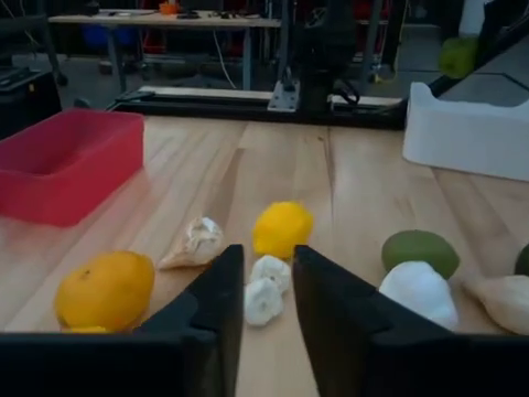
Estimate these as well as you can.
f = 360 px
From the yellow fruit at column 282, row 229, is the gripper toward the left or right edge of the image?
left
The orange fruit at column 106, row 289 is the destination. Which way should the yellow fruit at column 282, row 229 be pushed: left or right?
left
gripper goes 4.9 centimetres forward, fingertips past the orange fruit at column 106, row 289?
nope
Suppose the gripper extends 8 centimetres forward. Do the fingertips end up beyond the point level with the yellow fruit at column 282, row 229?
nope
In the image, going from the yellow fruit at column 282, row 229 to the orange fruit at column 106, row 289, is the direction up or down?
down
